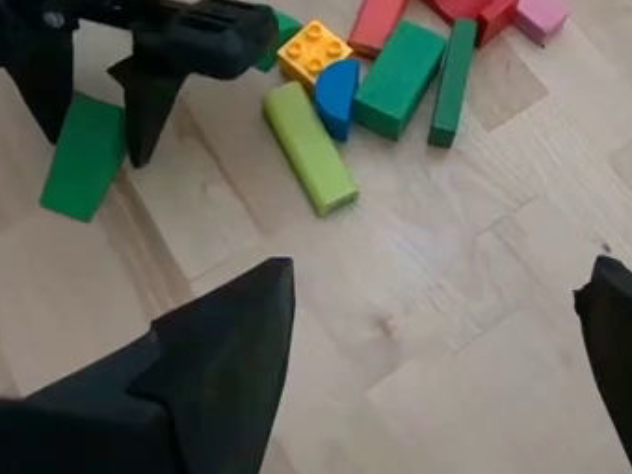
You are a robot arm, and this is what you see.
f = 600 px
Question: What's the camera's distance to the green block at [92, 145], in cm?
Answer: Approximately 32.5 centimetres.

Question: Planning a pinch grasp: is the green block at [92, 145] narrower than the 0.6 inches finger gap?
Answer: no

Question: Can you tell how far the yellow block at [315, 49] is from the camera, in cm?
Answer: It's 34.8 centimetres away.

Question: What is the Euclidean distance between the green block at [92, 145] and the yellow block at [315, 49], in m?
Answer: Straight line: 0.134 metres.

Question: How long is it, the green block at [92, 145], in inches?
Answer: close to 2.6 inches

